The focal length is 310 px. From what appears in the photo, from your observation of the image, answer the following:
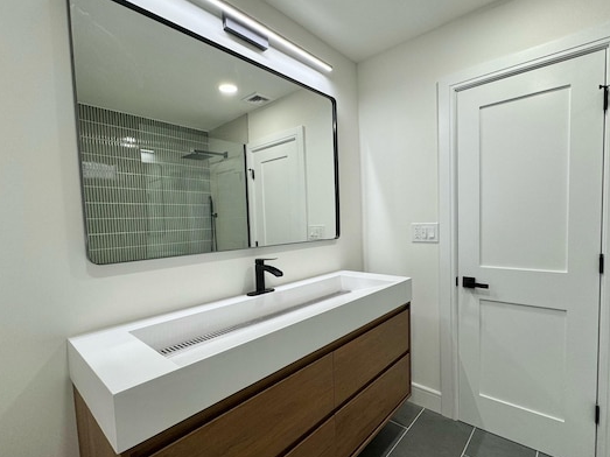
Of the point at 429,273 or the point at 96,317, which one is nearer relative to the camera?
the point at 96,317

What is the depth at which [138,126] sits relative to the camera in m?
1.24

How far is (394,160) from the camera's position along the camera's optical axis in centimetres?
219

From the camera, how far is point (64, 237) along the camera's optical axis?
3.45 ft

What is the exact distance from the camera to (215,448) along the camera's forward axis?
844mm

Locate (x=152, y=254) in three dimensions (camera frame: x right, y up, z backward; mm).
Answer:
(-620, -109, -1246)

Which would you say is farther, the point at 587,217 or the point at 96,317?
the point at 587,217

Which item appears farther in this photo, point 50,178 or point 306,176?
point 306,176

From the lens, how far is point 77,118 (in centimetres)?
109

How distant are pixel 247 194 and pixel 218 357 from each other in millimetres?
937

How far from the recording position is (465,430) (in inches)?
73.0

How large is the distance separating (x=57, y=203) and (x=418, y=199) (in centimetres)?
191

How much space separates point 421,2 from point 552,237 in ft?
4.76

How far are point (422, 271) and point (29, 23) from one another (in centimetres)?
220

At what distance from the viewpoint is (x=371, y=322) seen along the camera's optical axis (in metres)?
1.51

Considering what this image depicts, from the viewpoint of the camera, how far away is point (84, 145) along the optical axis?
1099 millimetres

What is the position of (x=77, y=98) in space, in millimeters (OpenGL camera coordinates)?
(-790, 449, -1087)

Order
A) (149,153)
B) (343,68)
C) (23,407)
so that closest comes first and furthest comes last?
(23,407) < (149,153) < (343,68)

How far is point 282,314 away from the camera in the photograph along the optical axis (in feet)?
5.14

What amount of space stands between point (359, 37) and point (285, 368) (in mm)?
2046

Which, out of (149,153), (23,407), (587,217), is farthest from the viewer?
(587,217)

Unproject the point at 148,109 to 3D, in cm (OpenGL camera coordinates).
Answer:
(-63, 48, -127)

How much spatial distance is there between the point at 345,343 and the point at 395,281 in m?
0.59
